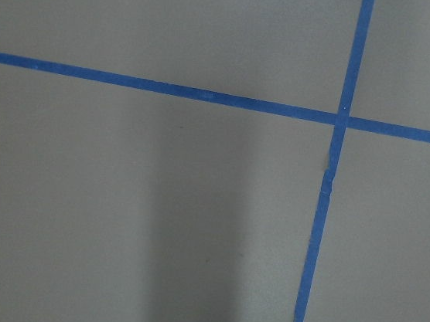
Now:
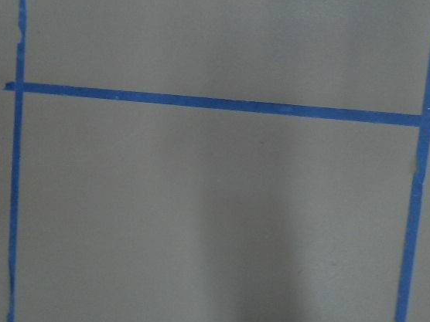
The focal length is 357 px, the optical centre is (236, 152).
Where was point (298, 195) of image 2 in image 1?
[213, 183]
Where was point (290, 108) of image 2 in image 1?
[211, 95]
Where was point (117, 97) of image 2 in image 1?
[35, 65]
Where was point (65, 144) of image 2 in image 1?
out of view
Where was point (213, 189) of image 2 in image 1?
[128, 170]
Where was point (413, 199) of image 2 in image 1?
[322, 196]
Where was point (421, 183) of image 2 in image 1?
[332, 181]
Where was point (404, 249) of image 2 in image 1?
[310, 245]
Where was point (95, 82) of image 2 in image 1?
[14, 47]
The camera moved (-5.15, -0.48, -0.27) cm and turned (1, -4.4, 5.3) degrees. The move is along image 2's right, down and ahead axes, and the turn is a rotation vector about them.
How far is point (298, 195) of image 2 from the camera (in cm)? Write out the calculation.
Same point in image 1: (213, 183)
Lens distortion: small
With the camera's turn undone = (213, 183) rotated by (-1, 4.4, -5.3) degrees = (244, 190)
Parallax in x = 244 - 298 = -54 px
Pixels from centre = 244 - 236 = 8 px
Depth = (focal length · move right - pixels from centre · move ahead) / parallax = (357 · (-5.15) - 8 · (-0.27)) / (-54) = (-1838.55 - (-2.16)) / (-54) = -1836.39 / (-54) = 34.0 cm
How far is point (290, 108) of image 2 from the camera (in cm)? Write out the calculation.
Same point in image 1: (211, 95)
Lens distortion: small
With the camera's turn undone = (211, 95) rotated by (-1, 4.4, -5.3) degrees = (234, 103)
Parallax in x = 234 - 290 = -56 px
Pixels from centre = 234 - 236 = -2 px
Depth = (focal length · move right - pixels from centre · move ahead) / parallax = (357 · (-5.15) - (-2) · (-0.27)) / (-56) = (-1838.55 - 0.54) / (-56) = -1839.09 / (-56) = 32.8 cm
